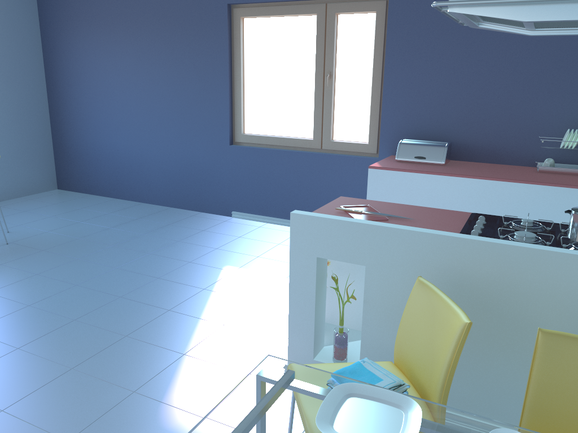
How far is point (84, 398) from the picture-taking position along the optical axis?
7.10 feet

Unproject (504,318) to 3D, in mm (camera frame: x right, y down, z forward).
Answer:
(787, 373, 1830)

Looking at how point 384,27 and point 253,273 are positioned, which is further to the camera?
point 384,27

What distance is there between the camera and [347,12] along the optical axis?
4.04 m

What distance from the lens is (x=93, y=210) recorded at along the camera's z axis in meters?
5.16

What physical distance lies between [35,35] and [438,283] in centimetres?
544

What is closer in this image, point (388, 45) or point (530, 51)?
point (530, 51)

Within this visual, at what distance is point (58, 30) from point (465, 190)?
4.63 m

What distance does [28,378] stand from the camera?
2305mm

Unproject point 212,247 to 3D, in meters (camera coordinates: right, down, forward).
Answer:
(-0.63, 0.25, 4.10)

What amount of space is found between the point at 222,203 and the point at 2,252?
1959 millimetres

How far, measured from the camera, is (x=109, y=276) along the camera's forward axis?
3475 millimetres

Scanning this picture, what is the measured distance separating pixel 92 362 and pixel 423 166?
2.49 meters

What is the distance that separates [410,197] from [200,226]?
6.68 feet

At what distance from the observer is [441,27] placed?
3717mm

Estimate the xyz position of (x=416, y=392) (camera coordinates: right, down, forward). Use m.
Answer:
(0.42, 0.58, 1.64)

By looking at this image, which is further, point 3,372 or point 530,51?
point 530,51

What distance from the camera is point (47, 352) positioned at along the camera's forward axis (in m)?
2.52

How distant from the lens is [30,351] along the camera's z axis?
99.4 inches

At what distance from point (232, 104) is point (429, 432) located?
403cm

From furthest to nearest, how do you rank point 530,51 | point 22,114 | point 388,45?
point 22,114, point 388,45, point 530,51

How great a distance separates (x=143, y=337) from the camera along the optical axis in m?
2.67

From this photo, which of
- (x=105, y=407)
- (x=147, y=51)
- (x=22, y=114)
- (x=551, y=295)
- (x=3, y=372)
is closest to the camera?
(x=551, y=295)
